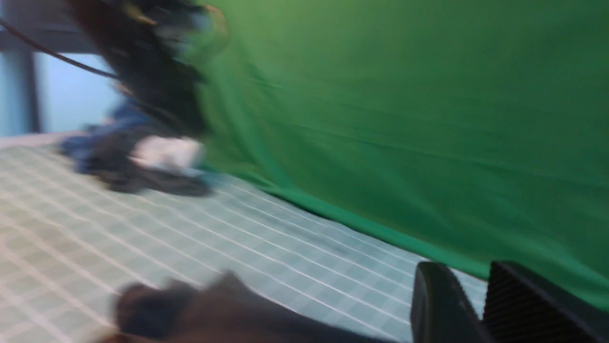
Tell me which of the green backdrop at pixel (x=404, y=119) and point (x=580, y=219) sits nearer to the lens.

Closer: point (x=580, y=219)

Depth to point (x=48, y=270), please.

The depth is 54 cm.

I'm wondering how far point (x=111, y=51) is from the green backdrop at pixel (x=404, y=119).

~44 cm

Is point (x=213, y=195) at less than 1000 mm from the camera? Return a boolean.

True

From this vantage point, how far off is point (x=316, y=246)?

It's about 69 cm away.

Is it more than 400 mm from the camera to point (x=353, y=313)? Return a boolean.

True

